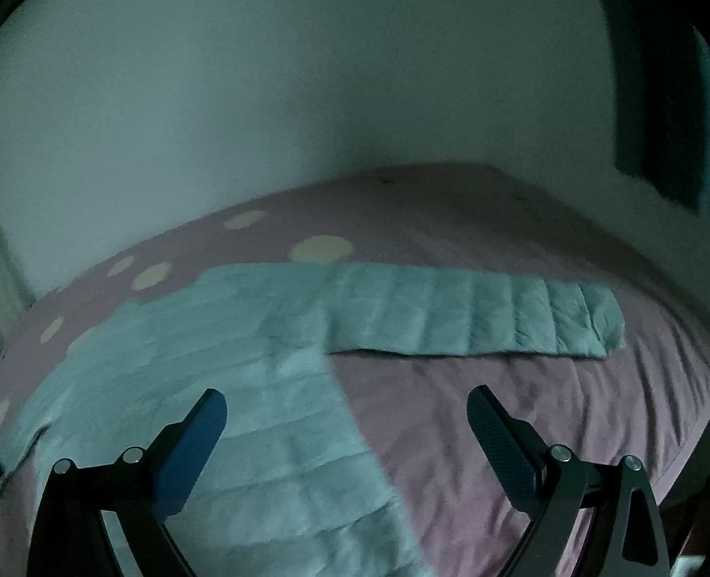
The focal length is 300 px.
Input: What is the distance between the camera and the pink bedsheet at (551, 396)? Use centimeters. Just the number.
Output: 24.8
Input: Which lies at the greater depth: the point at (399, 209) or the point at (264, 404)?
Output: point at (399, 209)
Input: what is distance of the point at (488, 103) to the camera
Use centimeters. Just the number.
Output: 84.1
Input: How far is the point at (150, 389) from where the picture was taken? Use centimeters. Just the number.
Output: 31.4
Input: Work out how much farther the point at (373, 63) lies from the camera than the point at (209, 370) does. Use centimeters. Just the number.
Output: 39.0
Input: Camera-to-point at (531, 93) range? Use centimeters. Just the number.
Output: 64.9
Input: Determine the distance from the point at (531, 93) to the pink bedsheet at (551, 396). Use centimeters. Just the number.
Output: 88.1
